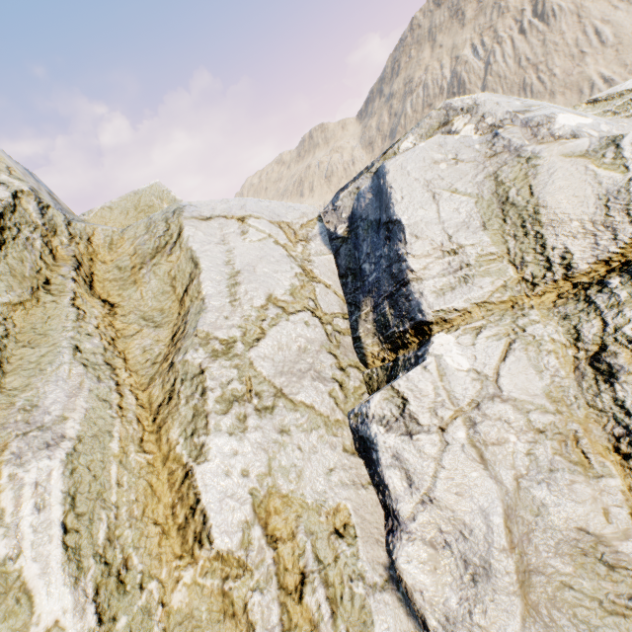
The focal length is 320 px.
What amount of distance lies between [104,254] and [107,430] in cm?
359

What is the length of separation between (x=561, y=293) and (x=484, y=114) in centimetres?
362

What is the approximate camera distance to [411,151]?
5.22 m

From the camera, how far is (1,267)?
3.91m

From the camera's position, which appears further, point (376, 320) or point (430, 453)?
point (376, 320)

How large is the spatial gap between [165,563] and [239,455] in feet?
3.49

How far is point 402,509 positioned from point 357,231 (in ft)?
15.1

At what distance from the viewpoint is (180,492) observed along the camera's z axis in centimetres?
321

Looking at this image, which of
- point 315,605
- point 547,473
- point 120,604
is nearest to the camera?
point 120,604

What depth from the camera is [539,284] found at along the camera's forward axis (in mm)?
3916

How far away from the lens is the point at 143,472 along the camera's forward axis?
326cm

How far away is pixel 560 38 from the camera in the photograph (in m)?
44.7

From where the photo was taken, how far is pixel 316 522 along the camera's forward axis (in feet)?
10.7

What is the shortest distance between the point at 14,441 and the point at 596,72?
61.3 meters

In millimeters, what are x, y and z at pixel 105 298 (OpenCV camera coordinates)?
(-3430, -281, 5141)

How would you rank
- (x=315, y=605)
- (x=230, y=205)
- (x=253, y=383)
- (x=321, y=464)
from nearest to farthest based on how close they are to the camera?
(x=315, y=605)
(x=321, y=464)
(x=253, y=383)
(x=230, y=205)

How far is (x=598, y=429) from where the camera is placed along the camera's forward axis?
3158 mm

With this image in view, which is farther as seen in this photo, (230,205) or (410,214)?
(230,205)

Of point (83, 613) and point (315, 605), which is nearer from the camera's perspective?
point (83, 613)

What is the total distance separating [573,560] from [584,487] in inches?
24.8

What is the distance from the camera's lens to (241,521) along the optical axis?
301cm

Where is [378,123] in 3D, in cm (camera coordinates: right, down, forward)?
(1540, -4718, 7762)

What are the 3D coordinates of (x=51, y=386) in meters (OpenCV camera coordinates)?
(-2.71, 0.72, 3.24)
